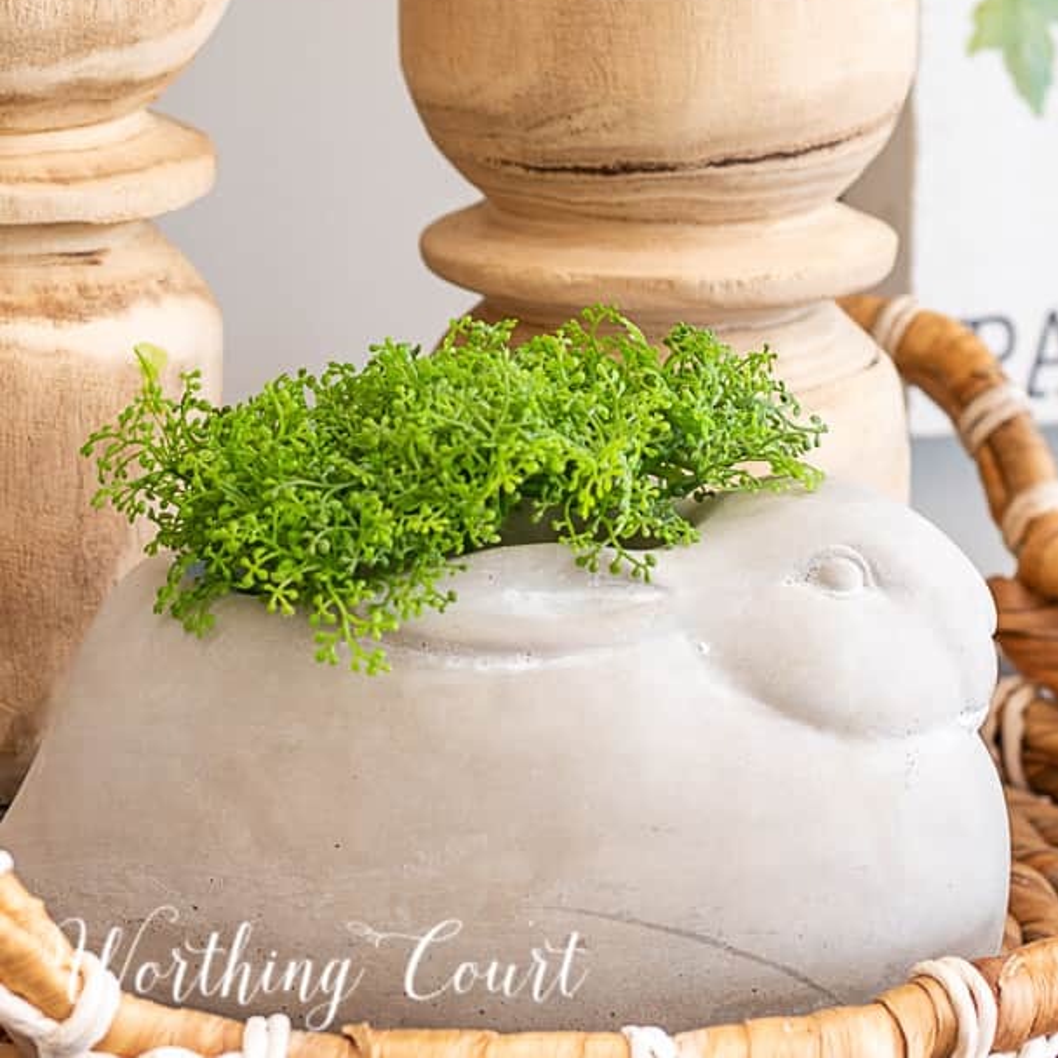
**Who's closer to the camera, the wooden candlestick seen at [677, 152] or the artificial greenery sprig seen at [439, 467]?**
the artificial greenery sprig

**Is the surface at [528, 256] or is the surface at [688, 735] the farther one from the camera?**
the surface at [528, 256]

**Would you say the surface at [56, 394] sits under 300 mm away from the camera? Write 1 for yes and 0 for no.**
0

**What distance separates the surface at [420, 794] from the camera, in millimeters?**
661 mm

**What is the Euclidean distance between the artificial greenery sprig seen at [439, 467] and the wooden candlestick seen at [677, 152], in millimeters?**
152 mm

